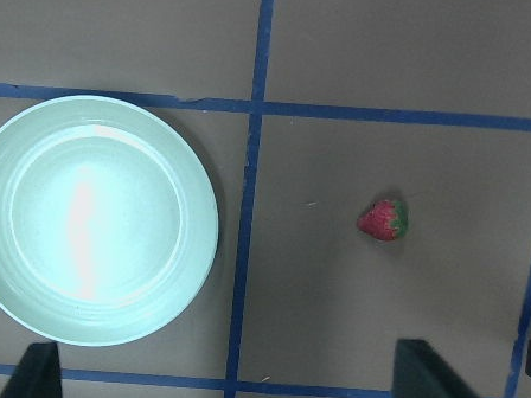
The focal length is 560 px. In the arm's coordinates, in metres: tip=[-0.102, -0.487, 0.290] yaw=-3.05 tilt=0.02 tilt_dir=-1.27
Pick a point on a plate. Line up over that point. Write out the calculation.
Plate: at (90, 217)
Going straight down, the gripper lands at: (210, 203)
Error right in the picture ~ -0.097 m
Error up in the picture ~ -0.012 m
Picture right, in the arm's axes = (cos(yaw), sin(yaw)) = (cos(-3.05), sin(-3.05)) = (-0.996, -0.091)
Picture up, in the arm's axes = (-sin(yaw), cos(yaw)) = (0.091, -0.996)
Move = error right * picture right + error up * picture up = -0.097 * (-0.996, -0.091) + (-0.012) * (0.091, -0.996) = (0.096, 0.021) m
New position = tip + move = (-0.102, -0.487) + (0.096, 0.021) = (-0.006, -0.466) m
Distance to move = sqrt(0.096**2 + 0.021**2) = 0.098 m
Lined up to begin with (within 0.02 m)? 0.098 >= 0.02, so no
